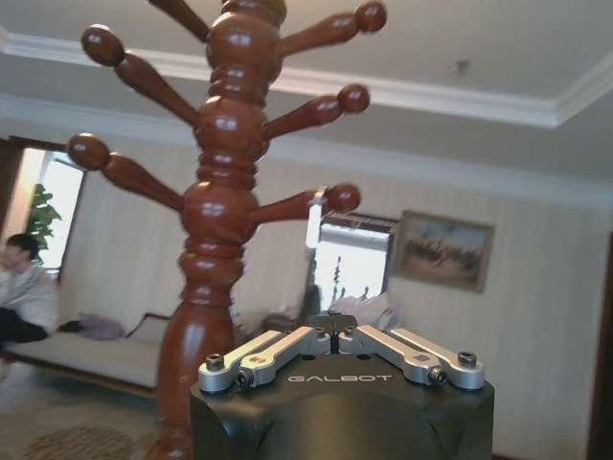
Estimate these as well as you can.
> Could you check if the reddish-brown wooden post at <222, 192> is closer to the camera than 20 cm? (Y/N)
N
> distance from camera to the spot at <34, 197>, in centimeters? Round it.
388
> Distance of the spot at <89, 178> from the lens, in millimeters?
3733
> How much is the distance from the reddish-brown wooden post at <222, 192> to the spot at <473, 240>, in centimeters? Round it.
334
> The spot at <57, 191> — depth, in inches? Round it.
153
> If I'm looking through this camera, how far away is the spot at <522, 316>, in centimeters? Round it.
323
